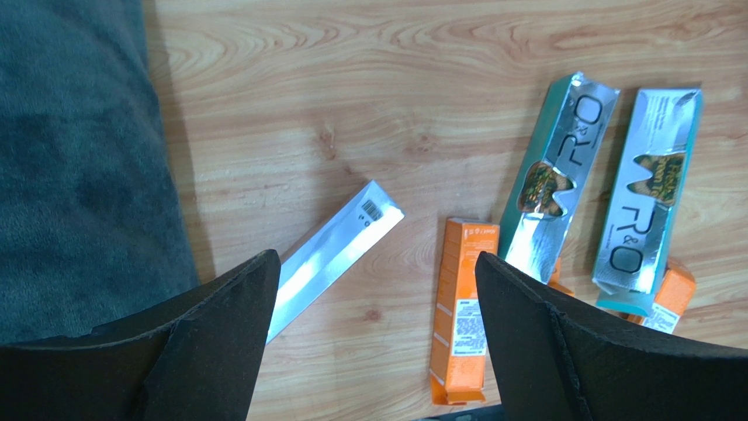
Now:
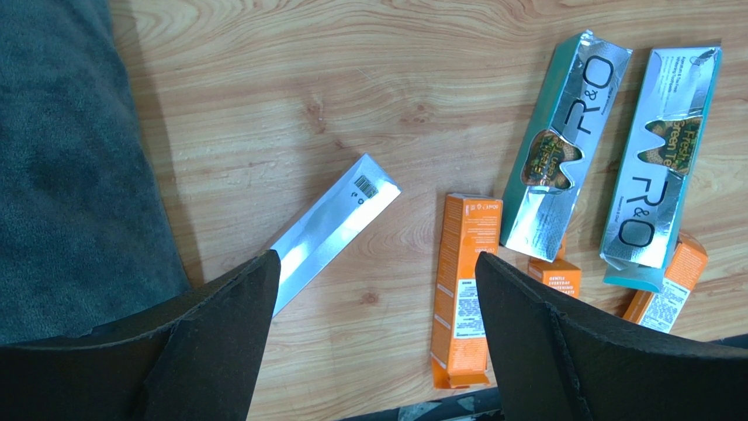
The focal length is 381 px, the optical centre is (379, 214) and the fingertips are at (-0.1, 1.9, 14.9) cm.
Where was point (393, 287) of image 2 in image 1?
[395, 305]
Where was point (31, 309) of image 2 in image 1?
[71, 313]
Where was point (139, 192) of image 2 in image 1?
[165, 210]
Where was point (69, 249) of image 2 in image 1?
[105, 260]
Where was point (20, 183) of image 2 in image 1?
[69, 201]
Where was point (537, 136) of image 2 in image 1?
[532, 167]
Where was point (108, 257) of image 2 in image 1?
[138, 269]
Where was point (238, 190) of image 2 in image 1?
[253, 210]
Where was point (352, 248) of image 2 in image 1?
[358, 267]
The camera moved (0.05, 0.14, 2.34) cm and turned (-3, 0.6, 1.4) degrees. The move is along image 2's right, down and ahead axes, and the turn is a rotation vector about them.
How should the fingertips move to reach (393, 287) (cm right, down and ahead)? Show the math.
Match in image 1: (395, 305)
Lens distortion: small
Corrected for the turn = (395, 305) rotated by (3, -0.6, -1.4) degrees = (393, 284)
Shift in y = 284 - 287 = -3 px, too small to triangulate
Depth ≈ 35.1 cm
Right of the camera = (x - centre x) · depth / focal length = (393 - 379) · 35.1 / 381 = 1.3 cm
Down from the camera = (y - centre y) · depth / focal length = (287 - 214) · 35.1 / 381 = 6.7 cm
Offset = (right, down, depth) - fingertips = (1.3, 6.7, 35.1) - (-0.1, 1.9, 14.9) = (1.4, 4.8, 20.2) cm
Between the fingers? no
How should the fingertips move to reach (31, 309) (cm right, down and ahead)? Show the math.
Match in image 1: (71, 313)
Lens distortion: small
Corrected for the turn = (71, 313) rotated by (3, -0.6, -1.4) degrees = (71, 300)
Shift in x = 71 - 31 = 40 px
Pixels from centre = 71 - 379 = -308 px
Depth = (focal length · move right - pixels from centre · move ahead) / shift = (381 · 0.05 - (-308) · 2.34) / 40 = (19.05 - (-720.72)) / 40 = 739.77 / 40 = 18.5 cm
Right of the camera ≈ -17.2 cm
Down from the camera ≈ 4.7 cm
Offset = (right, down, depth) - fingertips = (-17.2, 4.7, 18.5) - (-0.1, 1.9, 14.9) = (-17.1, 2.8, 3.6) cm
Between the fingers? no
